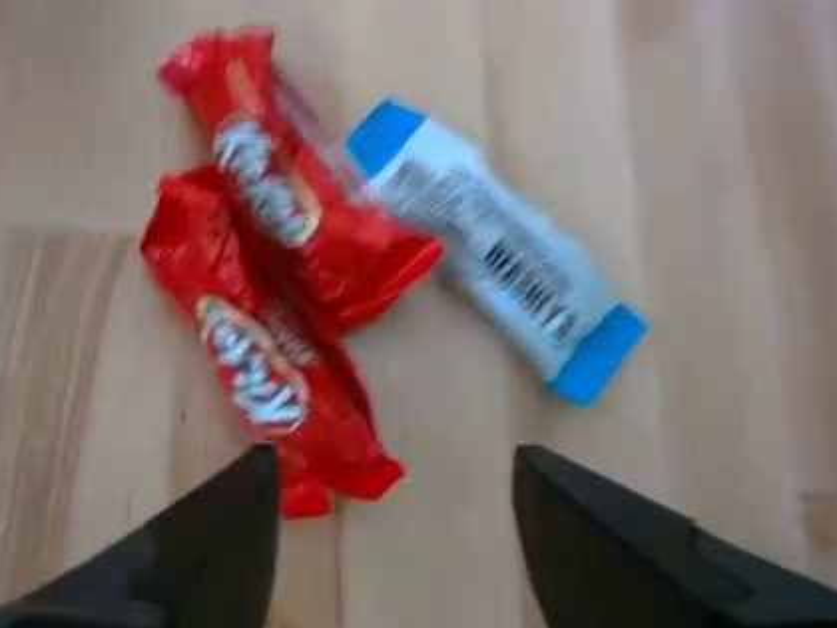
Fingertips to the red candy at (341,254): how far, in centimeters?
6.1 cm
